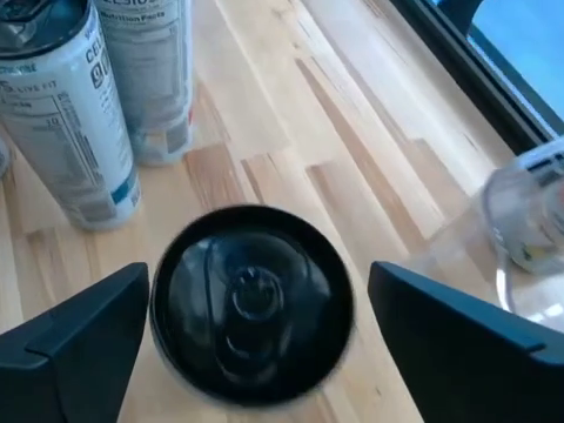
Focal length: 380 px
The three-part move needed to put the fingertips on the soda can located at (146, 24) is 2.0 inches to the left, 3.0 inches up and 4.2 inches forward.
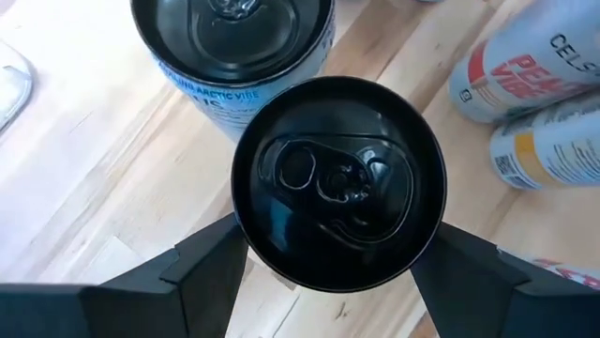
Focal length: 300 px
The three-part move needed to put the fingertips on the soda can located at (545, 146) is 5.6 inches to the right, 0.2 inches up and 3.4 inches forward.
